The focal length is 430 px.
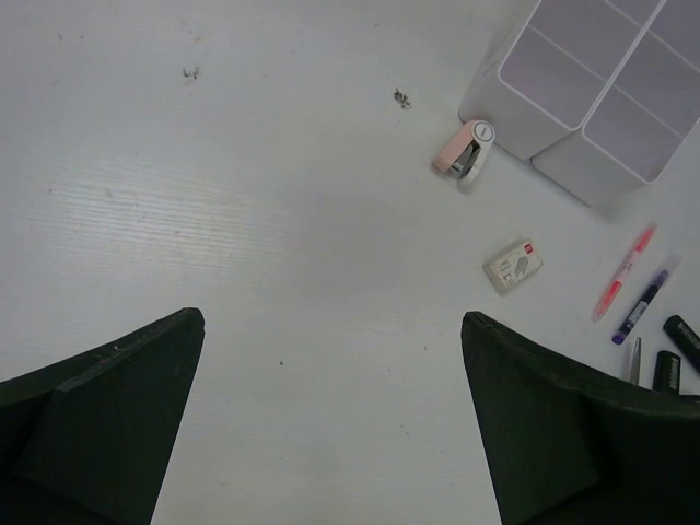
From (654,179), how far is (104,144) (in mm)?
489

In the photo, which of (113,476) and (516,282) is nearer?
(113,476)

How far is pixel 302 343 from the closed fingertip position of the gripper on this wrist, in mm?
206

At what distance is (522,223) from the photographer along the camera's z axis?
0.435 metres

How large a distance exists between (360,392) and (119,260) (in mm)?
216

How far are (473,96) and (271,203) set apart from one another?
8.79 inches

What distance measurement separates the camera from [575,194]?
1.495ft

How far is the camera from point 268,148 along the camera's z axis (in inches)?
14.74

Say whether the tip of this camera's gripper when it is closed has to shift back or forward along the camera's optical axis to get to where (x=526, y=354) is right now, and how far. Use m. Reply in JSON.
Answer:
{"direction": "back", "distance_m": 0.049}

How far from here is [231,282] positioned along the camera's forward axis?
34.3 centimetres

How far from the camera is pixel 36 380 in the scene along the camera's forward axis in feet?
0.274

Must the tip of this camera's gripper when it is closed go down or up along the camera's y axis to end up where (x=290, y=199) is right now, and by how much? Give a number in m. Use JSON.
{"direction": "up", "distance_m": 0.077}

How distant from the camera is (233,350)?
33.3 centimetres

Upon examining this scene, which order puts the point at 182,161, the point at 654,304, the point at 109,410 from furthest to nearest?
the point at 654,304 > the point at 182,161 > the point at 109,410

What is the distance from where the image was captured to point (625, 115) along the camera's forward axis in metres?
0.402

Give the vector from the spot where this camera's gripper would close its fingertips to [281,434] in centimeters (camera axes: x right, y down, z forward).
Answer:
(-4.4, 11.1, 18.1)

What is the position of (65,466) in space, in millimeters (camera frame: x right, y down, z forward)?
(-52, 36, 78)

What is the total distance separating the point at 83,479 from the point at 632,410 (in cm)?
9.9

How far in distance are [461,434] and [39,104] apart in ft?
1.434

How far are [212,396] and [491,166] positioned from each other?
34.2 centimetres

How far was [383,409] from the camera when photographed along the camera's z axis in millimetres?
357

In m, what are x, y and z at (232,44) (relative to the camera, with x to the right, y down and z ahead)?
(-0.103, -0.204, 0.385)

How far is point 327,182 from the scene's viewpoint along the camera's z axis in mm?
383

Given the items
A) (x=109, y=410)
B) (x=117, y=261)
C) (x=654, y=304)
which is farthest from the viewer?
(x=654, y=304)

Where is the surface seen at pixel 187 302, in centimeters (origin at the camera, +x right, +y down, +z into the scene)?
(-12.3, 2.6, 33.1)

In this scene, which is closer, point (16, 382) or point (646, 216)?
point (16, 382)
